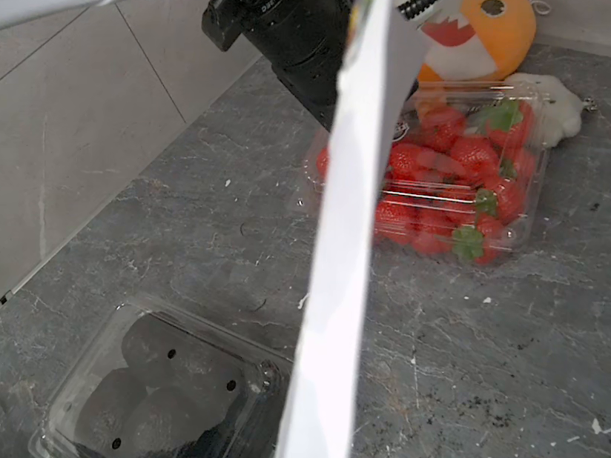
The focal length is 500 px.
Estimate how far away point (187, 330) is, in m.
0.410
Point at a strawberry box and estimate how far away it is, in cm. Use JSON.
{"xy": [459, 196], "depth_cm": 42.7}
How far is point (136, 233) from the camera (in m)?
0.631
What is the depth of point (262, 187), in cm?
59.5
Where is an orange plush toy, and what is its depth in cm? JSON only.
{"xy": [483, 35], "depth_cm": 48.2}
